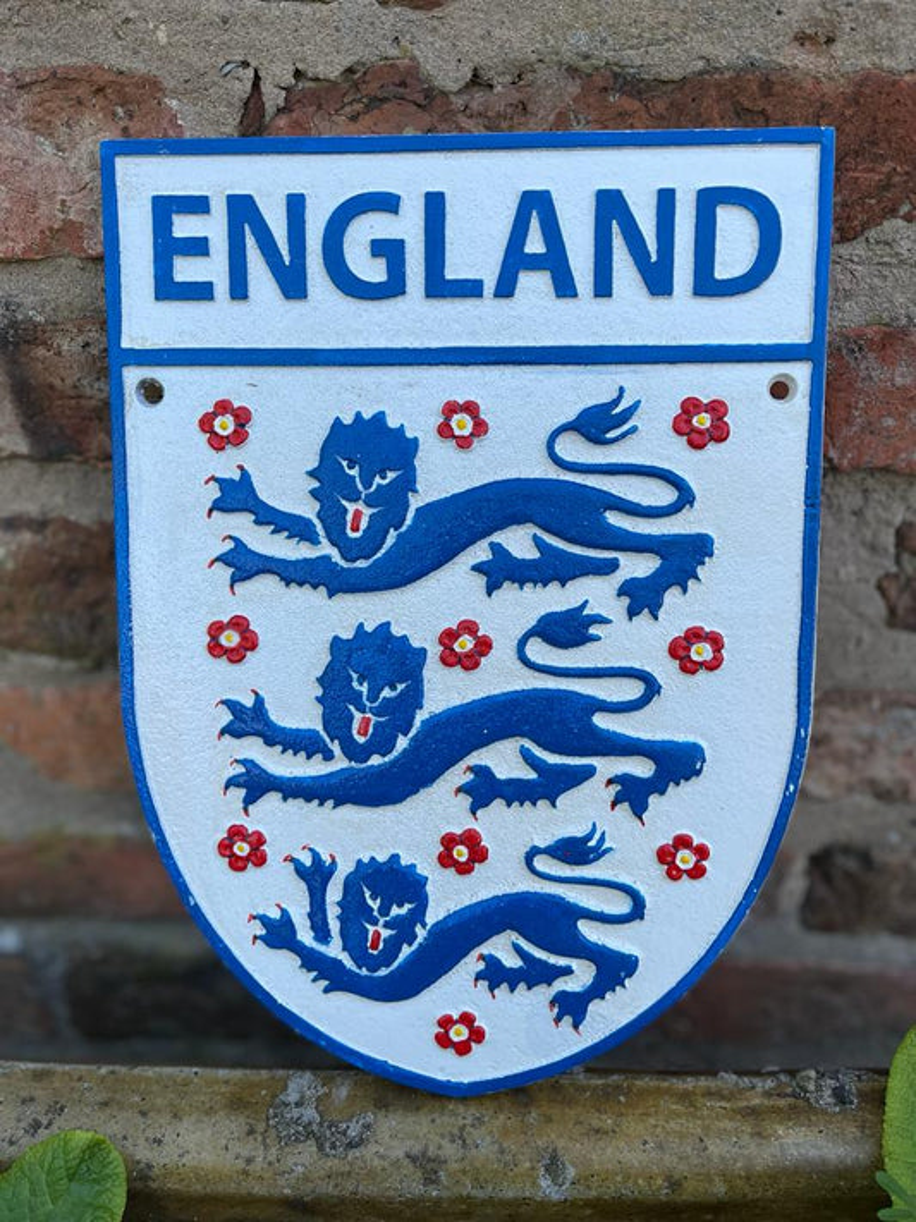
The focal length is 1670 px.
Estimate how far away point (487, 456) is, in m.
0.556
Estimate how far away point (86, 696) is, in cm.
64.3
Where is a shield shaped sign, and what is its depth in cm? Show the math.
Location: (468, 569)
Opposite edges: (461, 1092), (475, 136)
Size in the image = sqrt((475 - 461)**2 + (1092 - 136)**2) = 956 px
True size ~ 32.0 cm
Depth = focal length * true size / size in the image = 1670 * 32.0 / 956 = 55.9 cm
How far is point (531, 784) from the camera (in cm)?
56.8
